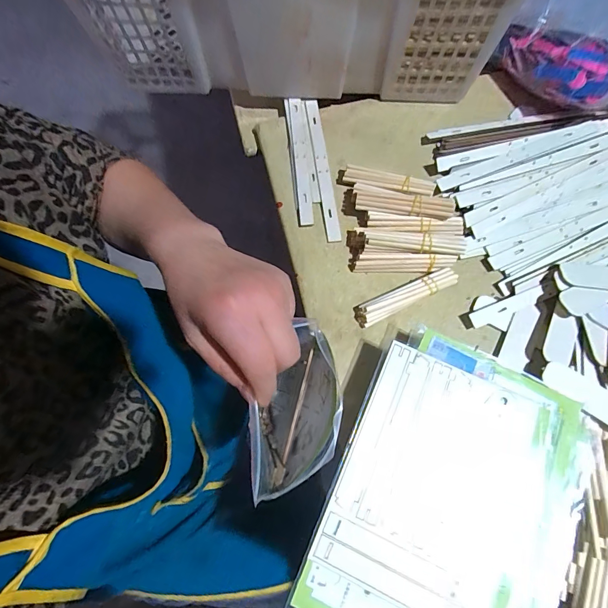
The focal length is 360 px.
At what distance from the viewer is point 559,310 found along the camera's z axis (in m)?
0.353

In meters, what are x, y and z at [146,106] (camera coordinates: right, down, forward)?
(-0.201, -0.253, 0.465)

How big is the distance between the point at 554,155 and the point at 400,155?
0.169m

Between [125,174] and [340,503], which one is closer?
[340,503]

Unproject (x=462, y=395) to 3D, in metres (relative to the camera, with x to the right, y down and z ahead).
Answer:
(0.133, 0.077, 0.307)

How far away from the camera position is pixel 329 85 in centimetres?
43.0

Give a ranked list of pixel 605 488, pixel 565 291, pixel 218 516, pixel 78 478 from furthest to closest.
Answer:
pixel 218 516 → pixel 565 291 → pixel 605 488 → pixel 78 478

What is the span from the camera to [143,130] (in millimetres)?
485

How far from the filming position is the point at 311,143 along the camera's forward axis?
0.438 m

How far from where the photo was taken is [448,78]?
43.0 centimetres

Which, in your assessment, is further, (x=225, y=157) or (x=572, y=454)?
(x=225, y=157)

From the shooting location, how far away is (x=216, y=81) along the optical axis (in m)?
0.453

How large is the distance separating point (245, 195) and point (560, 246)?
37.7 centimetres

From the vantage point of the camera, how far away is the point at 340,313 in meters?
0.373

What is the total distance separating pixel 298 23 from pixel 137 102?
231mm

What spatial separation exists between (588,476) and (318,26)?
0.469 meters

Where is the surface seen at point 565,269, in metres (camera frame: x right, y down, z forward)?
(0.262, -0.035, 0.365)

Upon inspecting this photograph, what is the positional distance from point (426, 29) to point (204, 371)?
0.474 metres

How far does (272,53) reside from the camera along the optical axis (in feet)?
1.268

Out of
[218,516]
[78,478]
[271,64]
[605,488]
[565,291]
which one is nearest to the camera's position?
[78,478]

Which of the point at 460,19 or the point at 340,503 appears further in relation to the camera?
the point at 460,19

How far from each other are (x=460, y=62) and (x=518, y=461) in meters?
0.417

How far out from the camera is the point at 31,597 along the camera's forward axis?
22.0 cm
